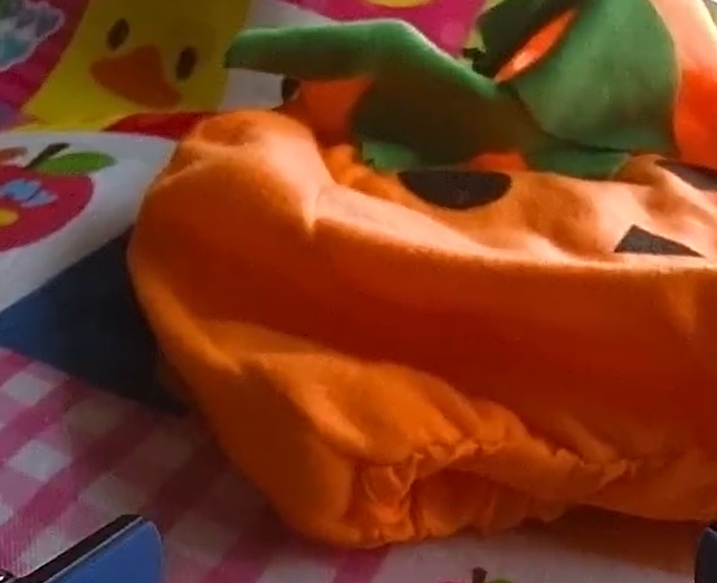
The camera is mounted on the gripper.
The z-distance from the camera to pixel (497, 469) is 21.7 cm.
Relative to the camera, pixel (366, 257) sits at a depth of 25.4 cm.
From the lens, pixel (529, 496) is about 23.0 cm away.
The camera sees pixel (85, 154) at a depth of 46.3 cm.
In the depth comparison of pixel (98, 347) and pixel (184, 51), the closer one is pixel (98, 347).
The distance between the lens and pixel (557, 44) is 39.7 cm.
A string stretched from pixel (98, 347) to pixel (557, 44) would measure 26.1 cm.
